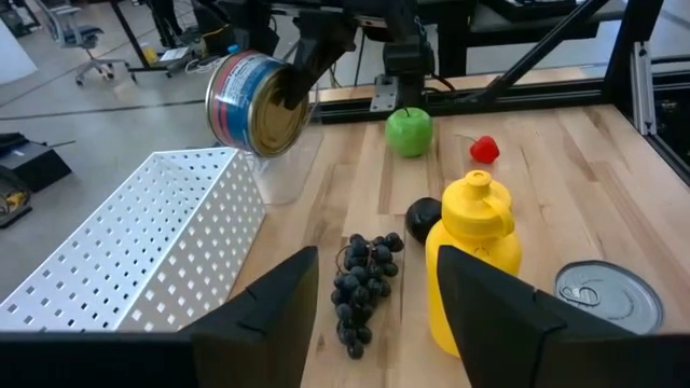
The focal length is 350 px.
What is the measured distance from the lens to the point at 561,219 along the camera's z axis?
1.457ft

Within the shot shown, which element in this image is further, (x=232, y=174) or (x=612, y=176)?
(x=612, y=176)

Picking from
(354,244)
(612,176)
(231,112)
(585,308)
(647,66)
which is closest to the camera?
(231,112)

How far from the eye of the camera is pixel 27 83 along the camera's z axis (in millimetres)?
4584

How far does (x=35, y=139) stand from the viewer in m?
3.293

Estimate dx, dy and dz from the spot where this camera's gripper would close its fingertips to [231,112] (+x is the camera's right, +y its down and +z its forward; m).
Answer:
(-0.098, -0.083, 0.154)

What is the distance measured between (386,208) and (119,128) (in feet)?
11.420

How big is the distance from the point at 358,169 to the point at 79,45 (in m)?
5.527

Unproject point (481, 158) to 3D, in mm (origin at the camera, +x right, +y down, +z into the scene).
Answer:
(211, -60, 551)

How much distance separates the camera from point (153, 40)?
4578 millimetres

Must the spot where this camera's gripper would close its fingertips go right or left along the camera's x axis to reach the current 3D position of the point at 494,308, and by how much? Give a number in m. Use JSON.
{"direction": "right", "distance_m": 0.021}

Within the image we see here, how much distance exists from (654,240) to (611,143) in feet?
0.674

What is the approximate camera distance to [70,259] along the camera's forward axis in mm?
378

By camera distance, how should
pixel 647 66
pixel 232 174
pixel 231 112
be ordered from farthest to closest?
1. pixel 647 66
2. pixel 232 174
3. pixel 231 112

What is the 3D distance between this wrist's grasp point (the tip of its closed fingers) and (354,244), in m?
0.307

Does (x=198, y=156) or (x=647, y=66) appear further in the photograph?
(x=647, y=66)

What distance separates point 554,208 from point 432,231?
0.876ft

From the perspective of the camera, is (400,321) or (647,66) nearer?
(400,321)

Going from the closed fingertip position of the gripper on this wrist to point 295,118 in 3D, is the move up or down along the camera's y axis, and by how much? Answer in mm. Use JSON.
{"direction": "up", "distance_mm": 88}

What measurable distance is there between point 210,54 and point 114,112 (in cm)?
135.3

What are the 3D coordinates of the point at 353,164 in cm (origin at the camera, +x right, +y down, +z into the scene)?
(0.9, -5.8, 61.6)

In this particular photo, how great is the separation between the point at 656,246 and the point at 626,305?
12.8 centimetres

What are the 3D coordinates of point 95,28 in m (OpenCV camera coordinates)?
(-3.359, -2.242, 4.594)

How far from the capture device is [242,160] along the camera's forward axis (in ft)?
1.566

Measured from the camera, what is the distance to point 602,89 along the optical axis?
62.7cm

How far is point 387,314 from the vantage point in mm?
383

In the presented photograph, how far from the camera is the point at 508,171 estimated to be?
53.2 centimetres
